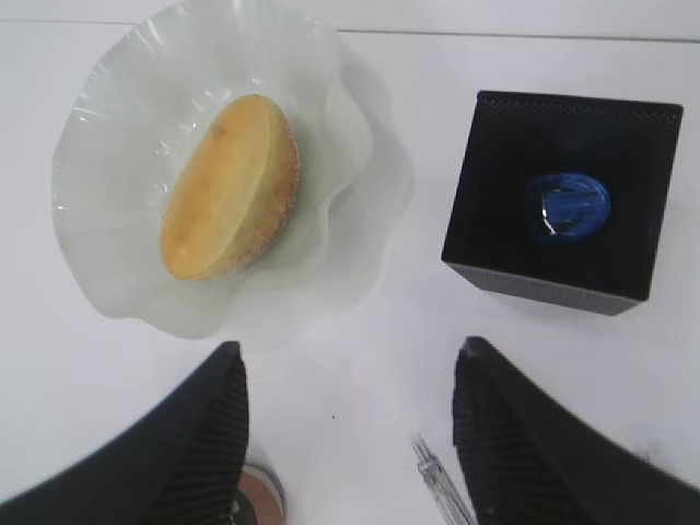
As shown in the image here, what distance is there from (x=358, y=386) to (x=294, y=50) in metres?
0.206

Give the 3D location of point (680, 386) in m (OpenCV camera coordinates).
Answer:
(0.158, 0.069, 0.260)

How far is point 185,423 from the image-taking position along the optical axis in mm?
82

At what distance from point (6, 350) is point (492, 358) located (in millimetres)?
440

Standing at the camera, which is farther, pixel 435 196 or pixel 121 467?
pixel 435 196

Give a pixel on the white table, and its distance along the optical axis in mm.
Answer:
(394, 318), 315 mm

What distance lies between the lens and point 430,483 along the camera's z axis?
11.16 inches

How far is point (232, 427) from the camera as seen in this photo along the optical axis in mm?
102

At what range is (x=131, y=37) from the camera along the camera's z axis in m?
0.351

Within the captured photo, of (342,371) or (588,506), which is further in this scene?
(342,371)

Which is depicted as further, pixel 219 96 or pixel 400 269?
pixel 219 96

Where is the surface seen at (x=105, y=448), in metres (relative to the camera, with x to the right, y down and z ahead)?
(-0.034, 0.028, 0.075)

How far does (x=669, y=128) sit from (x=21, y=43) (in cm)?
51.3

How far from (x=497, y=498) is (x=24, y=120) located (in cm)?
49.7

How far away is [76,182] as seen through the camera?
0.354 m

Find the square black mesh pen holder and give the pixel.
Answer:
(558, 203)

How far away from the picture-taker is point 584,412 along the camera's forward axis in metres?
0.272

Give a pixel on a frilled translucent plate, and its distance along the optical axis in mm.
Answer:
(103,263), 341 mm

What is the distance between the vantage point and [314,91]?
337mm

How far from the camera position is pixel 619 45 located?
0.977 ft
